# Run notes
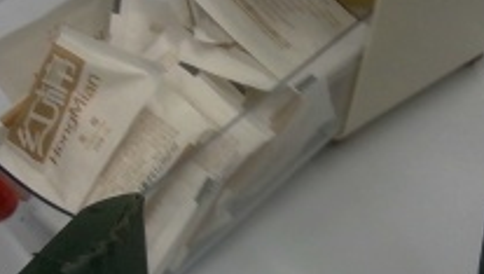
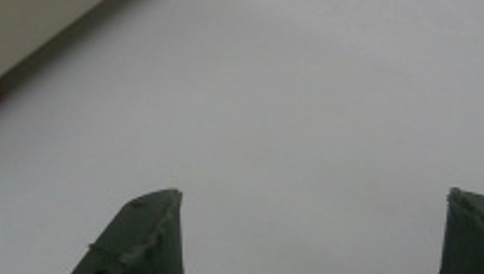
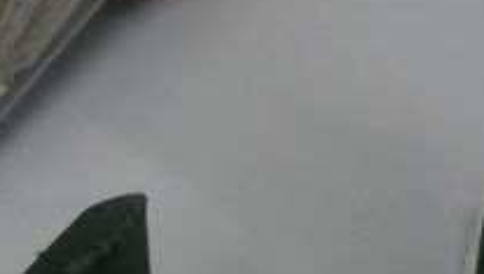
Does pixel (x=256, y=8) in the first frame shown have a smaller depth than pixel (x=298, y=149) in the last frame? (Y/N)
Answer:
N.
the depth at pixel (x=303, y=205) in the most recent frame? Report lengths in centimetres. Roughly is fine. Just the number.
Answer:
16
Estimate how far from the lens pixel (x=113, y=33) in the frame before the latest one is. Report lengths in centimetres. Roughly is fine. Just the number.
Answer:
27
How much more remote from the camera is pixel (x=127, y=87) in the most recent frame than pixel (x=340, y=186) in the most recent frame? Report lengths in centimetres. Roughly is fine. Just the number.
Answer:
3
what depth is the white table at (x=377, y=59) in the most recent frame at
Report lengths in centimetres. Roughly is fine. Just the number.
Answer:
20
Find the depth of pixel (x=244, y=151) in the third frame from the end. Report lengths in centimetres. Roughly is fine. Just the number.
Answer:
19
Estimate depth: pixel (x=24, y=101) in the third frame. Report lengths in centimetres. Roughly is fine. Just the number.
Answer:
20
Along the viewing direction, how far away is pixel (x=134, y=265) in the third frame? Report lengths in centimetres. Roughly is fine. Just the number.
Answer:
9
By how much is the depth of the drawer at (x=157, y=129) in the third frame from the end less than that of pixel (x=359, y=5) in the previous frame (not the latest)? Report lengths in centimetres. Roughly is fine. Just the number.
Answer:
10
